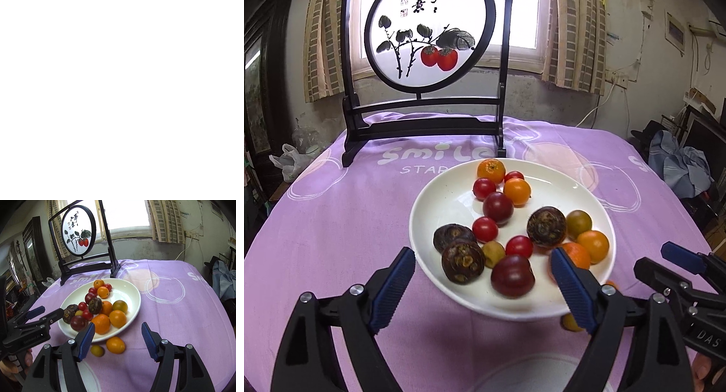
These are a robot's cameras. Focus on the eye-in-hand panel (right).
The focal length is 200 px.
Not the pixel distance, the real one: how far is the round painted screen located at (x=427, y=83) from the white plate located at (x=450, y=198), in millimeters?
239mm

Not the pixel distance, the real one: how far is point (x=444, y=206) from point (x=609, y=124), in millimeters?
1199mm

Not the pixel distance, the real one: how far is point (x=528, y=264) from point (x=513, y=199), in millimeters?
114mm

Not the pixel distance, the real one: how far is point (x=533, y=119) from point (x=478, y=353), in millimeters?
1093mm

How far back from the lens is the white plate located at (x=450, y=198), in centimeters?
28.1cm

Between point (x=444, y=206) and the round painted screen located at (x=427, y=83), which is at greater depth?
the round painted screen located at (x=427, y=83)

